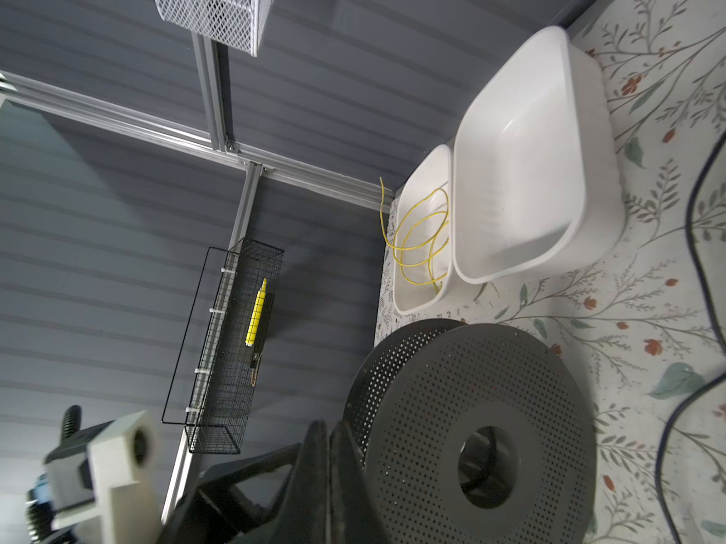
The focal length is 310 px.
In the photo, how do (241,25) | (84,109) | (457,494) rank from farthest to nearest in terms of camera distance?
1. (84,109)
2. (241,25)
3. (457,494)

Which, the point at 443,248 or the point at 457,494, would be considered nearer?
the point at 457,494

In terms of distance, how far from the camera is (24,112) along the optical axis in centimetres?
60.0

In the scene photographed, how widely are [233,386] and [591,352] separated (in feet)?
2.09

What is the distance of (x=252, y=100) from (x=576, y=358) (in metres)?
0.65

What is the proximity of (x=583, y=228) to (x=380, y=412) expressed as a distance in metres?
0.21

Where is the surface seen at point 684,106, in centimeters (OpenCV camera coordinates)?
(25.1, -12.3, 26.9)

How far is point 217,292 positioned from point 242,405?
245 millimetres

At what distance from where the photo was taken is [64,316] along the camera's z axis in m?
0.57

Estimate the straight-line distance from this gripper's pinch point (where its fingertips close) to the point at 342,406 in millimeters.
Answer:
710

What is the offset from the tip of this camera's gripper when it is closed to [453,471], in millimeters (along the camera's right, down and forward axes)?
(73, 83, 131)

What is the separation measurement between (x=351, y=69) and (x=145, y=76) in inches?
16.36

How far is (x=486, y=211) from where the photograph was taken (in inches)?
16.86

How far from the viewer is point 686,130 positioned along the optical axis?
0.866 ft

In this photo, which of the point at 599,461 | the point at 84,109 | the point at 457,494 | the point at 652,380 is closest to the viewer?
the point at 457,494

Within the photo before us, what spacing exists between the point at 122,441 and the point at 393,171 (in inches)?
28.58

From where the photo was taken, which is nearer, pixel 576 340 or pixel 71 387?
pixel 576 340

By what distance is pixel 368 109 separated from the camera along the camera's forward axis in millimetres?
585

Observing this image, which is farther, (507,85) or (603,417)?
(507,85)

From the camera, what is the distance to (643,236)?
276mm

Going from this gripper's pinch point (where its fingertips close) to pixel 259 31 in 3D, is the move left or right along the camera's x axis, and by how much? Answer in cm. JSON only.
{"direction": "left", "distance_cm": 10.2}

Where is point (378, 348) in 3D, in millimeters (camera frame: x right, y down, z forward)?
(11, 60, 261)

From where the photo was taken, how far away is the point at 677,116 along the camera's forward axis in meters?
0.27

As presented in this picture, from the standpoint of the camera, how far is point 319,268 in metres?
0.79

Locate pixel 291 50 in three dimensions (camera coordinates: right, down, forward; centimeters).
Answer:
(-11.9, -33.6, 47.6)

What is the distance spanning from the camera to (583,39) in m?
0.37

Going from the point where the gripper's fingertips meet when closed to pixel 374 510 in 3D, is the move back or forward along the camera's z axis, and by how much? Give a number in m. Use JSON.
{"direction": "back", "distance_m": 0.031}
